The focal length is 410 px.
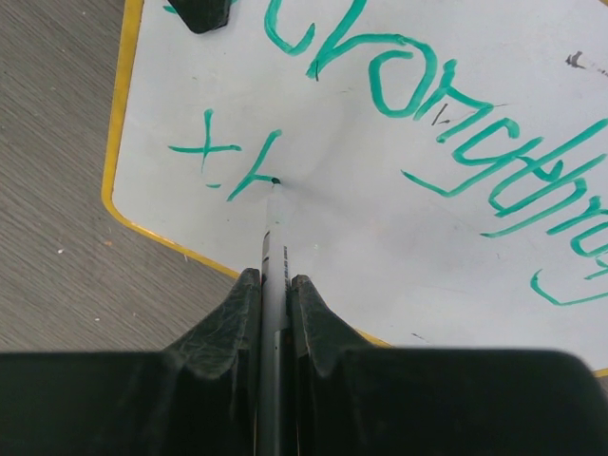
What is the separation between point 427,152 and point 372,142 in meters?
0.019

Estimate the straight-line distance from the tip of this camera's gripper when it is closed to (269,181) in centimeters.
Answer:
5.3

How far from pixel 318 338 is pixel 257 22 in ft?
0.315

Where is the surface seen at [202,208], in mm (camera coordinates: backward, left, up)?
(-207, 52, 10)

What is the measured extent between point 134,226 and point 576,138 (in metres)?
0.207

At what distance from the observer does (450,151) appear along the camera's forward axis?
0.143m

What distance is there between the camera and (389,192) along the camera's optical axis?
6.46 inches

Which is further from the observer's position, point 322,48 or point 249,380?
point 322,48

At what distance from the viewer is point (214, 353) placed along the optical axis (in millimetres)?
76

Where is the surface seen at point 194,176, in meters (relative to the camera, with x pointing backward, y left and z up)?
(-0.187, 0.050, 0.024)

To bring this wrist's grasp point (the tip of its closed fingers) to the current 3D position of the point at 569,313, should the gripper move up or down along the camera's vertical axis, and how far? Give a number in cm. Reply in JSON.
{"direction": "down", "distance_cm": 2.0}

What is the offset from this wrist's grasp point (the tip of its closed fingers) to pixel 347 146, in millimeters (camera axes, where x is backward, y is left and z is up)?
(-4, -25, 50)

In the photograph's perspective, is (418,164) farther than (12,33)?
No

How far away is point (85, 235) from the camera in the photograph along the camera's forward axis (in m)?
0.253

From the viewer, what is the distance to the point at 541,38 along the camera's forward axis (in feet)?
0.360

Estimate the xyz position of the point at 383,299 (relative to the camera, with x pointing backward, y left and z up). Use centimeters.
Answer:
(-22.6, -4.3, -3.9)

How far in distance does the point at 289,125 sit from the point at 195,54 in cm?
4.1

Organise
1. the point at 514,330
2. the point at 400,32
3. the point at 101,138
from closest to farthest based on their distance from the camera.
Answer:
the point at 400,32 < the point at 514,330 < the point at 101,138

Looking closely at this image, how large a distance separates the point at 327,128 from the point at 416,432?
12.9cm

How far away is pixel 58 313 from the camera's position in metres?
0.253

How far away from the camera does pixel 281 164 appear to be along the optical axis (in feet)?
0.565

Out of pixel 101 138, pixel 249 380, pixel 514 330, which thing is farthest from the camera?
pixel 101 138

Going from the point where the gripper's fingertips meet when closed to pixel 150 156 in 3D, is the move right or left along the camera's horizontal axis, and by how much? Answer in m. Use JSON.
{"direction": "left", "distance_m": 0.058}

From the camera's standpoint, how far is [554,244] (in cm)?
16.4

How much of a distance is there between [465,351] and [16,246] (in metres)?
0.284

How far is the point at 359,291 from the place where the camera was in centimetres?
22.6
